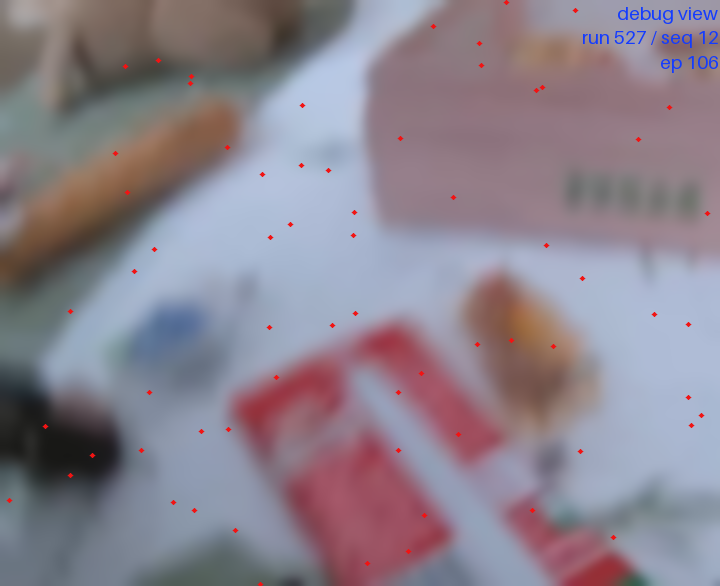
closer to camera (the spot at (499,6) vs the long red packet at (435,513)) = long red packet at (435,513)
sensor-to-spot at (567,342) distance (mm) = 203
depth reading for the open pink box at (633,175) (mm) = 244
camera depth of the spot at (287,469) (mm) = 196
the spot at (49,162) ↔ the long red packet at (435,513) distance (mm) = 396
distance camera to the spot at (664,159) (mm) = 235
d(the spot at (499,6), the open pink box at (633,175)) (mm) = 200
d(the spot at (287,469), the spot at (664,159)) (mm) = 159
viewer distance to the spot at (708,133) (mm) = 224
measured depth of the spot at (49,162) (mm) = 462
